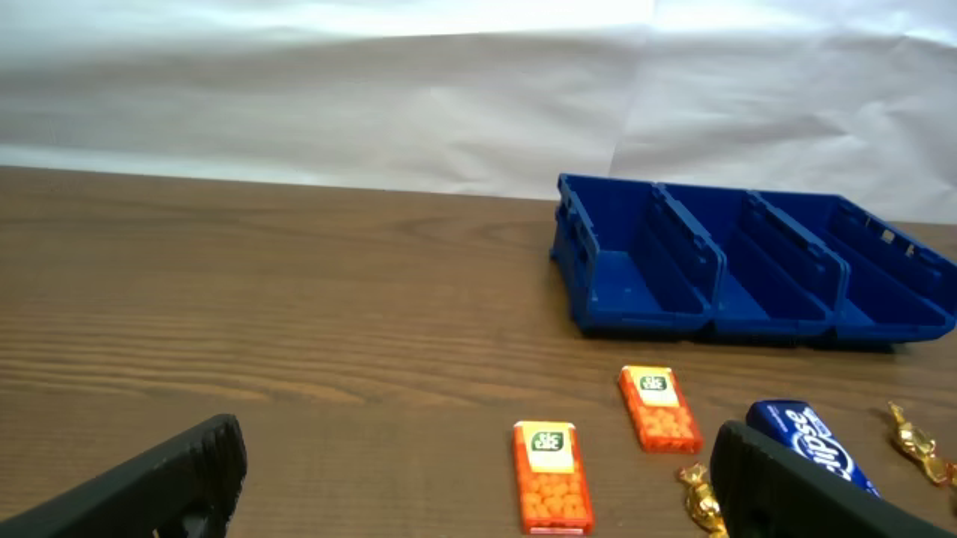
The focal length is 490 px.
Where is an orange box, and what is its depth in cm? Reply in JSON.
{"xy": [554, 490], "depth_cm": 26.3}
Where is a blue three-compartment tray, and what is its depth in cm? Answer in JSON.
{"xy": [690, 260], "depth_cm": 39.5}
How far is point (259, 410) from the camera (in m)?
0.309
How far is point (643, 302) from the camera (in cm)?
44.2
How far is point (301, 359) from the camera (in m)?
0.352
